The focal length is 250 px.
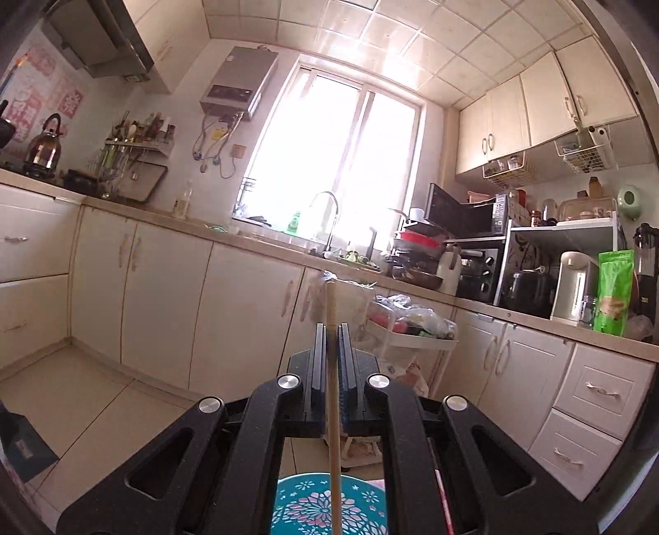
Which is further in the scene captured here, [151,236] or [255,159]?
[255,159]

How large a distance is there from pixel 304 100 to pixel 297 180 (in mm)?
667

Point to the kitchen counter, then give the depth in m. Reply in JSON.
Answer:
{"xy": [255, 241], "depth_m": 0.932}

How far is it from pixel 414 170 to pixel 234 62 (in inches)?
58.27

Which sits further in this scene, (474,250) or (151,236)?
(474,250)

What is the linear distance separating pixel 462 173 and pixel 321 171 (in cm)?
100.1

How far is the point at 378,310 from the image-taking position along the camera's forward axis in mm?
838

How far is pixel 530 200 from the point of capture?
1.233 m

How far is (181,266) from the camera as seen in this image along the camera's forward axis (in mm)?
875

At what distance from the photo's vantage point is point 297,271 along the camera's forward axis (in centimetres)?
96.7

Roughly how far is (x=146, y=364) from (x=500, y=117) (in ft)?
7.854

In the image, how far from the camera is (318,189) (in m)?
1.601

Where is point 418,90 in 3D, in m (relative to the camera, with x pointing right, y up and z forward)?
(0.729, 1.427, 1.586)

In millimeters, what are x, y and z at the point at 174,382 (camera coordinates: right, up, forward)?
(-680, -508, 888)

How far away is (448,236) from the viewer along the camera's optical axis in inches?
56.69

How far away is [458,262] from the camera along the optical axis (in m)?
1.229

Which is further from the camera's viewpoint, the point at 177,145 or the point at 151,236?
the point at 177,145

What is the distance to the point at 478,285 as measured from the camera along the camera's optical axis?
116.1 centimetres
